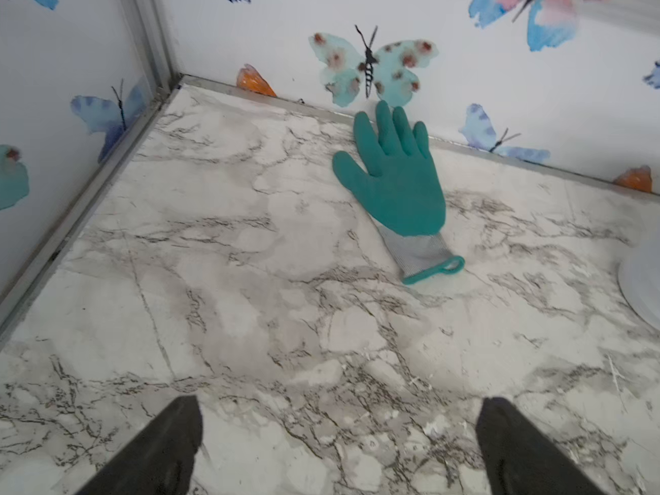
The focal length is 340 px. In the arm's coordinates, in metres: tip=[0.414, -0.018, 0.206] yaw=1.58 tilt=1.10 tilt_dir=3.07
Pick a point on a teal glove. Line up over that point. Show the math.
Teal glove: pixel (398, 186)
Spot straight below the gripper: (296, 454)
Error right in the image ≈ 0.098 m
Error up in the image ≈ 0.234 m
Image right, in the arm's axes = (cos(yaw), sin(yaw)) = (cos(1.58), sin(1.58)) = (-0.009, 1.000)
Image up, in the arm's axes = (-sin(yaw), cos(yaw)) = (-1.000, -0.009)
Move = error right × image right + error up × image up = 0.098 × (-0.009, 1.000) + 0.234 × (-1.000, -0.009) = (-0.235, 0.096) m
New position = tip + move = (0.414, -0.018) + (-0.235, 0.096) = (0.179, 0.078) m
Distance to move = √((-0.235)² + 0.096²) = 0.254 m
Lined up before moving (within 0.02 m)? 0.254 ≥ 0.02, so no
